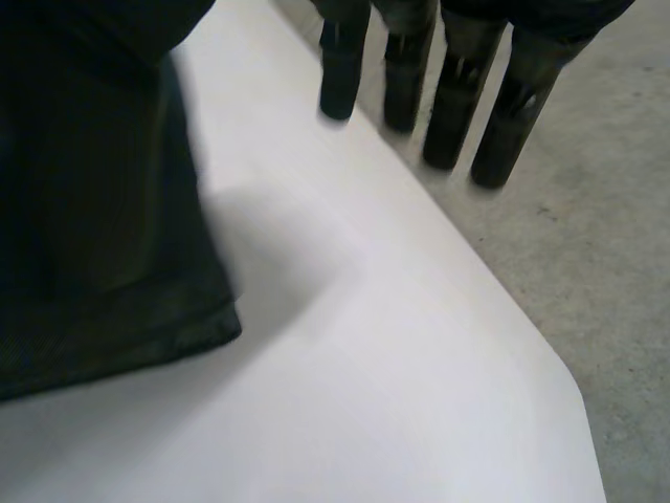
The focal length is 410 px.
1. depth from camera for point (200, 39)
[A] 61.2 centimeters
[B] 120.6 centimeters
[C] 237.8 centimeters
[D] 31.0 centimeters
A
